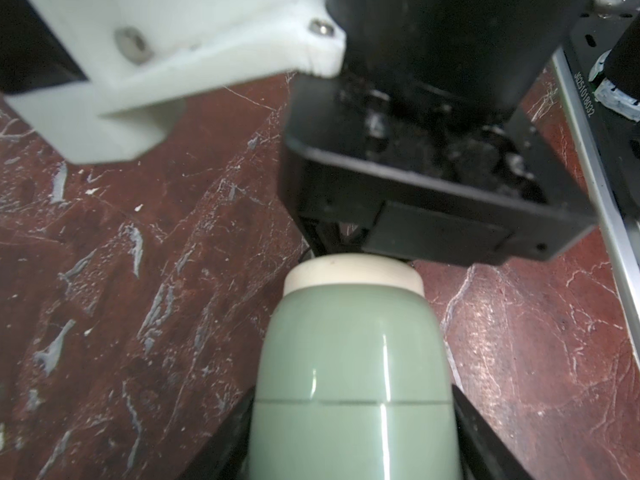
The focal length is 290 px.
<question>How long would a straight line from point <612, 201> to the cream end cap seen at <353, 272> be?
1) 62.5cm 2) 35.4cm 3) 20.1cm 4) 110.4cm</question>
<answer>3</answer>
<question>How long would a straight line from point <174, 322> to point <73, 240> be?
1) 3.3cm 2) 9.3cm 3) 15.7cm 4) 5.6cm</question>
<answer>2</answer>
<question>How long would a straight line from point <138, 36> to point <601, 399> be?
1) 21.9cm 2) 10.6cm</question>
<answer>1</answer>
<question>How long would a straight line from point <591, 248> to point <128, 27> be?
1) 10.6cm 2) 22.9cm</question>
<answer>2</answer>
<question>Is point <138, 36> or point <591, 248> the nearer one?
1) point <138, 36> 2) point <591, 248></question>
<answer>1</answer>
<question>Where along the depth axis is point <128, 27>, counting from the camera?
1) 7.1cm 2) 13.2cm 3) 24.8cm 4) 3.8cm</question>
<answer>1</answer>
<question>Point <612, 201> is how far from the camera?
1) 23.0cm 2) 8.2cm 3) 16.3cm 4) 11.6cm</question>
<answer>3</answer>
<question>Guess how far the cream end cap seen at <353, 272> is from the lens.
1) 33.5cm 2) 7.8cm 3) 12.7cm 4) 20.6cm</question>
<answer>2</answer>
